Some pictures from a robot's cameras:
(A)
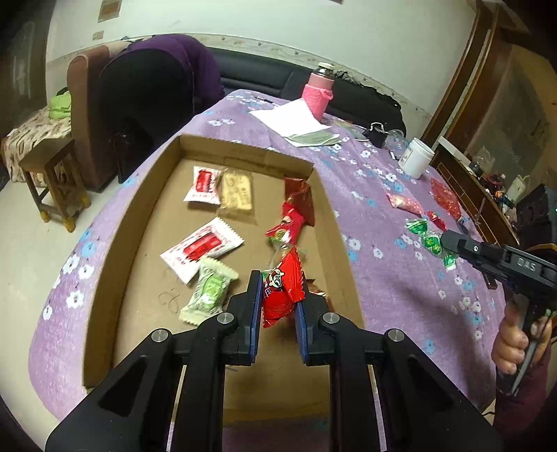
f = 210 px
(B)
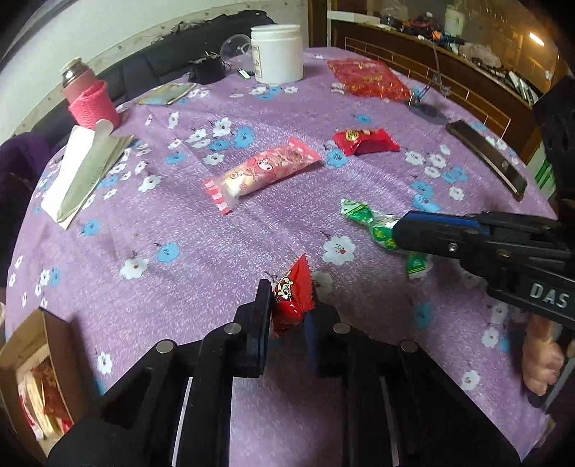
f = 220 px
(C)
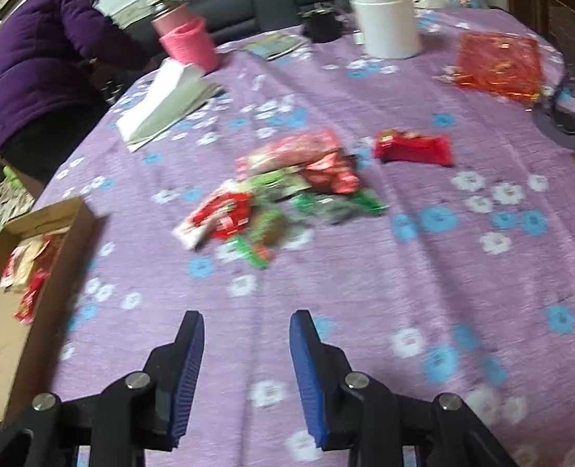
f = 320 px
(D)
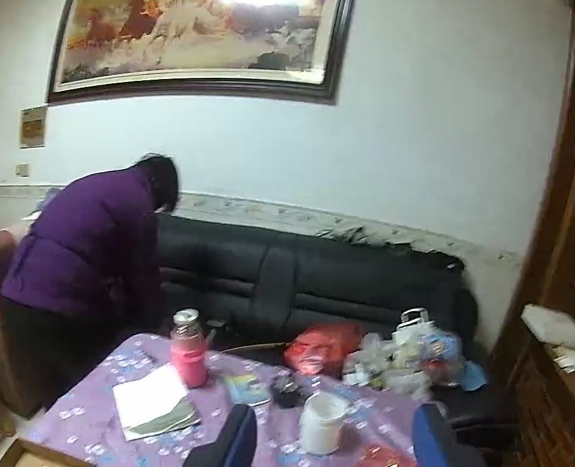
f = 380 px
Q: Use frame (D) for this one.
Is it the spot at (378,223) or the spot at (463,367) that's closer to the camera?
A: the spot at (463,367)
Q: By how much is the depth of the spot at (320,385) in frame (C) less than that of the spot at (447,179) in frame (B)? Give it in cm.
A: 10.8 centimeters
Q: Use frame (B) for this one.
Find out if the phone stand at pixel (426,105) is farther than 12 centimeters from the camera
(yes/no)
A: yes
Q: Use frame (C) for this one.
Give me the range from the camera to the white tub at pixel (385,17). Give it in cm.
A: around 32.5 centimeters
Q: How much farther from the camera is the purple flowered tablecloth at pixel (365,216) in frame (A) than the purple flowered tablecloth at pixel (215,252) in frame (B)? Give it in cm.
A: 17.7 centimeters
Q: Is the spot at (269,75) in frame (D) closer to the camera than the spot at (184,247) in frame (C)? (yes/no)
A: no
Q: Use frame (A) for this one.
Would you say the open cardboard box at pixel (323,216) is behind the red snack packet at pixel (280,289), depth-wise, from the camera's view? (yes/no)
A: yes
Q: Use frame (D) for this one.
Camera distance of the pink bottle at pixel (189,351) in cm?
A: around 80.1 centimeters
